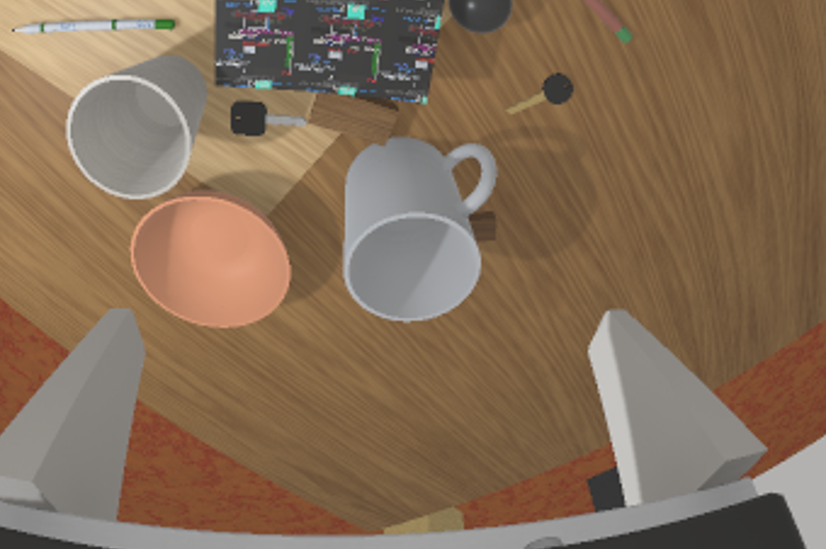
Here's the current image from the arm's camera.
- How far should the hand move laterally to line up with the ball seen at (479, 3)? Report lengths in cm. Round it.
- right by 8 centimetres
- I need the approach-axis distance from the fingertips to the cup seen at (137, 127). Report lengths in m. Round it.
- about 0.28 metres
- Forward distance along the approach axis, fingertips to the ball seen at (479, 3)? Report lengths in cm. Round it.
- about 25 centimetres
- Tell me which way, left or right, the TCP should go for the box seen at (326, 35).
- left
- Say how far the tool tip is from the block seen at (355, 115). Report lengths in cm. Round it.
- about 29 centimetres
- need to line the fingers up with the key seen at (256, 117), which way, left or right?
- left
